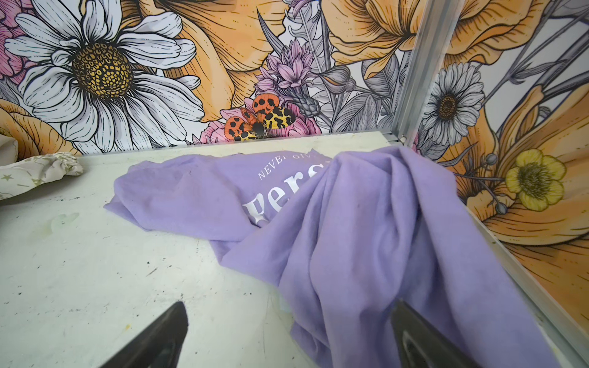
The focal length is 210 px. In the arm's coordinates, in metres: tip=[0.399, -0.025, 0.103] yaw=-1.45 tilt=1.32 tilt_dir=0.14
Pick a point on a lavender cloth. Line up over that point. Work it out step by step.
Lavender cloth: pixel (373, 236)
Going straight down, the gripper lands at: (294, 366)
Gap right in the picture ~ 0.060 m
Gap up in the picture ~ 0.051 m
Picture right, in the arm's axes = (cos(yaw), sin(yaw)) = (cos(-1.45), sin(-1.45)) = (0.121, -0.993)
Picture up, in the arm's axes = (-sin(yaw), cos(yaw)) = (0.993, 0.121)
Move = gap right * picture right + gap up * picture up = 0.060 * (0.121, -0.993) + 0.051 * (0.993, 0.121) = (0.058, -0.053) m
Target = tip + move = (0.399, -0.025) + (0.058, -0.053) = (0.457, -0.078) m
Length of the move = sqrt(0.058**2 + (-0.053)**2) = 0.079 m
Lined up before moving (within 0.02 m)? 0.079 >= 0.02, so no
